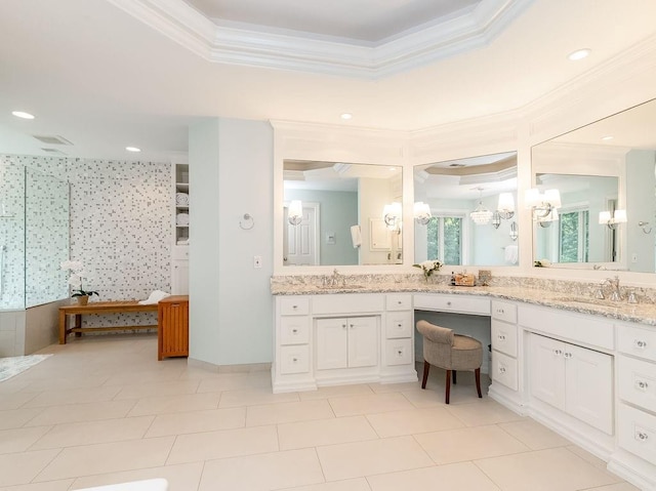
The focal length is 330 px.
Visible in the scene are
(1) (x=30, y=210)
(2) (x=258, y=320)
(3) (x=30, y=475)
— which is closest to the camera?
(3) (x=30, y=475)

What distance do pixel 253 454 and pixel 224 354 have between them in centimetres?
152

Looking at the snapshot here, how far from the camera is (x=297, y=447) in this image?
2064 mm

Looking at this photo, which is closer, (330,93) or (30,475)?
(30,475)

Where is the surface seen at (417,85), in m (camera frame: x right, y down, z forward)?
(0.73, -1.30, 2.69)

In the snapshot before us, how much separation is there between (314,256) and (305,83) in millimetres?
1685

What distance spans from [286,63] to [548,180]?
8.01 feet

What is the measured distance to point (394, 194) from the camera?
3.72 metres

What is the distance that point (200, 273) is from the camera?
11.6 feet

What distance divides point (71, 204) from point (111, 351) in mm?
2297

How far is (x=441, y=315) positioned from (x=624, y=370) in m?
1.81

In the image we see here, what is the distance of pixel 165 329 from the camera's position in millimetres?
3744

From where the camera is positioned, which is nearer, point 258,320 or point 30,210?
point 258,320

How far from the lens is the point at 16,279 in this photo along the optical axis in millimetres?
4406

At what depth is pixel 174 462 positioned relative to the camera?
1.91 m

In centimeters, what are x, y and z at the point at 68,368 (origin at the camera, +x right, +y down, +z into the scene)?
(-276, 131, 351)

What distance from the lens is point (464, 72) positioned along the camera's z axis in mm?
2484

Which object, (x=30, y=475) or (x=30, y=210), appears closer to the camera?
(x=30, y=475)

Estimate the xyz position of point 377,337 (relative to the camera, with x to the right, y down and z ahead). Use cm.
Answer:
(47, 87, 311)

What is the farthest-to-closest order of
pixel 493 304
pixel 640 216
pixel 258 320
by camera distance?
pixel 258 320, pixel 493 304, pixel 640 216

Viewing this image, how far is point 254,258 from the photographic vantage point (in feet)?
11.3

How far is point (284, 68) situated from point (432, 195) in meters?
2.04

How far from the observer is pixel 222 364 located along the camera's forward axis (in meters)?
3.38
